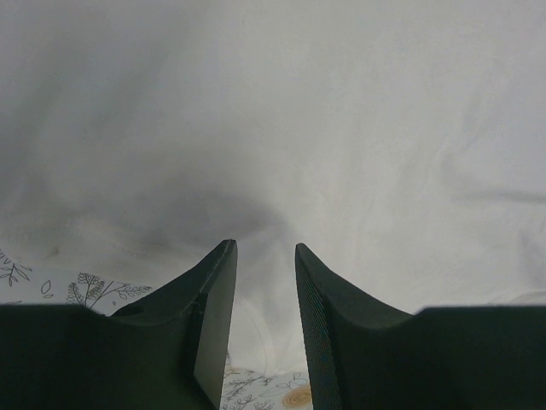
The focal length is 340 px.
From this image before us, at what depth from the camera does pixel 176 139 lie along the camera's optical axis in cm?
13.3

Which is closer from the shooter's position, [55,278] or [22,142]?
[22,142]

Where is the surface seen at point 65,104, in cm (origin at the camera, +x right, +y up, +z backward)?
(-7.1, 3.6, -11.6)

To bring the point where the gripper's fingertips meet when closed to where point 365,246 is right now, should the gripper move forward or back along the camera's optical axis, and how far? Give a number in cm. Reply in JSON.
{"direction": "forward", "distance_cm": 4.7}

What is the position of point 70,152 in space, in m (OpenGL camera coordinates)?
(-0.074, 0.021, -0.126)

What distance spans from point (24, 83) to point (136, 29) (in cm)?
4.1

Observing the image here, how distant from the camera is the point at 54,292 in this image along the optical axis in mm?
162

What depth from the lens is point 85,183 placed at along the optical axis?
0.134 meters

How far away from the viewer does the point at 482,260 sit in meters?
0.237

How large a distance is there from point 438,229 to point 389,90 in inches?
4.06

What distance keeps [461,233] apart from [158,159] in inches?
7.44

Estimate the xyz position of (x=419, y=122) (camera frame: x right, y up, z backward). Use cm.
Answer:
(7.1, 4.0, -15.5)

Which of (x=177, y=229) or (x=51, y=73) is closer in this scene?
(x=51, y=73)

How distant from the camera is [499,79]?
0.152 m

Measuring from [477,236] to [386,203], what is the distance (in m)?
0.086

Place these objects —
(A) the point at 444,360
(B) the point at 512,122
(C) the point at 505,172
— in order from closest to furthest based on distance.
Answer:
1. (A) the point at 444,360
2. (B) the point at 512,122
3. (C) the point at 505,172

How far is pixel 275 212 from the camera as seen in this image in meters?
0.166

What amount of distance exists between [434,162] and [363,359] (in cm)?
14.9

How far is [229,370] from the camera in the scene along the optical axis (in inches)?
9.40

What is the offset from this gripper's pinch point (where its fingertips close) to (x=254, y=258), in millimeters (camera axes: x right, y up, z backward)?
(-5, -9, -30)

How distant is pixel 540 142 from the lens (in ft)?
0.599

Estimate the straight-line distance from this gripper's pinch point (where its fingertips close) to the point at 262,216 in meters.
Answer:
0.021

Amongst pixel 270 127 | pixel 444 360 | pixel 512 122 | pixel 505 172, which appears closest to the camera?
pixel 444 360

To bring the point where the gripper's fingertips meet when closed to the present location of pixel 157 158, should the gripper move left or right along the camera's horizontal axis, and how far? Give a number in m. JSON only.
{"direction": "left", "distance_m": 0.043}

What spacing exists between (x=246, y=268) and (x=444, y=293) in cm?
16.3

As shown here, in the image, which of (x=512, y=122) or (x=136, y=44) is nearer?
(x=136, y=44)

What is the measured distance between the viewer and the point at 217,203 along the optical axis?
0.508 feet
